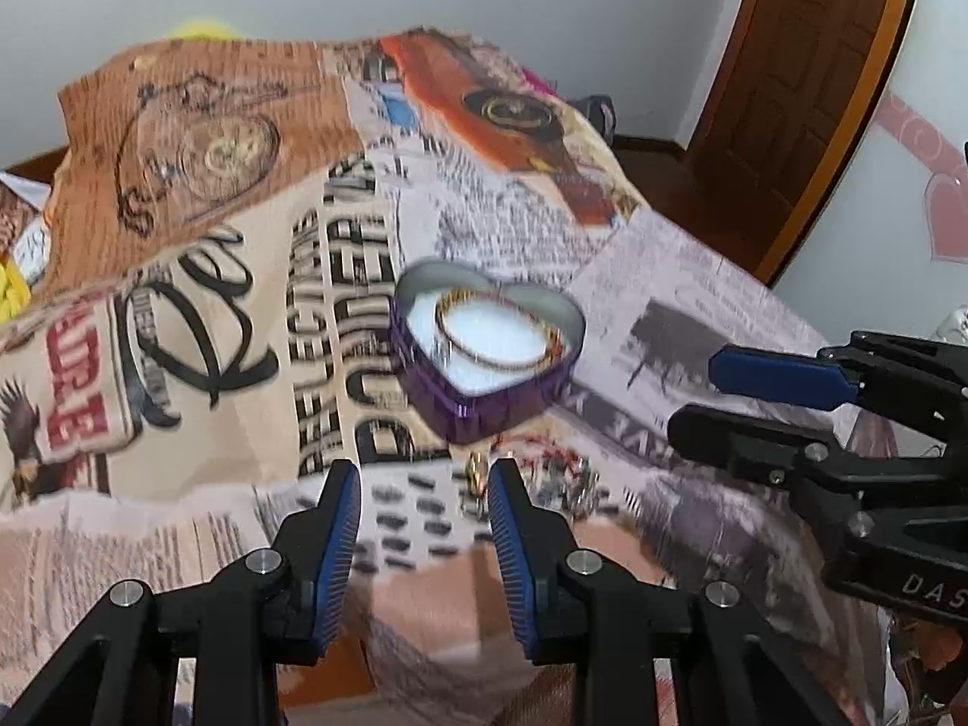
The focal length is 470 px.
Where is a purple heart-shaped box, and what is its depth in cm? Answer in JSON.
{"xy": [460, 416], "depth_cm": 19.7}
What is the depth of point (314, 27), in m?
1.110
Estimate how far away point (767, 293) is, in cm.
31.6
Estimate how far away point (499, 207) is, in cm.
34.7
